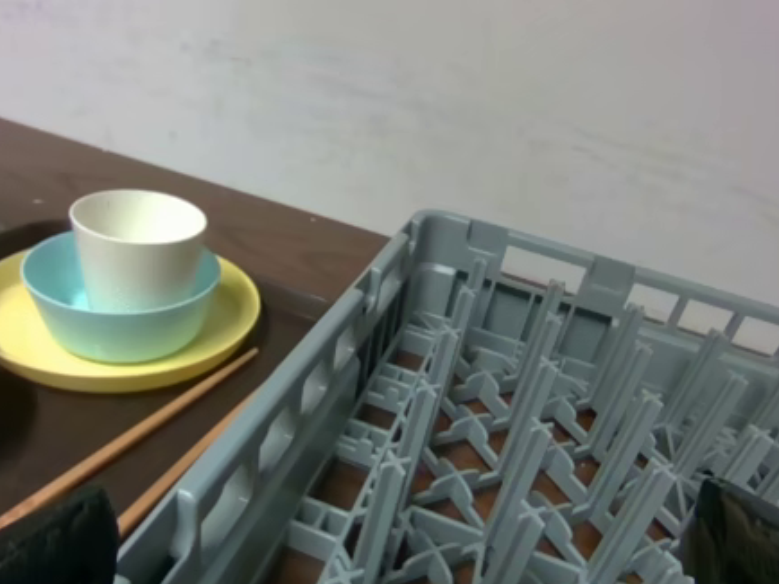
Quick one: depth of the light blue bowl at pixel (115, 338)?
A: 34.5 cm B: 15.7 cm C: 75.6 cm D: 7.2 cm
A: 34.5 cm
how far ahead along the gripper direction is the chopstick at pixel (103, 457)
A: 10.6 cm B: 16.9 cm C: 6.6 cm D: 4.2 cm
B: 16.9 cm
Report the distance the small white cup lies ahead of the fingertips along the gripper's heading.
A: 28.7 cm B: 44.4 cm
A: 28.7 cm
How far is the chopstick at pixel (103, 457) laterally from where the fingertips are?
A: left: 14.9 cm B: right: 14.9 cm
A: left: 14.9 cm
Please say if the small white cup is on the left or right of the tool.
A: right B: left
B: left
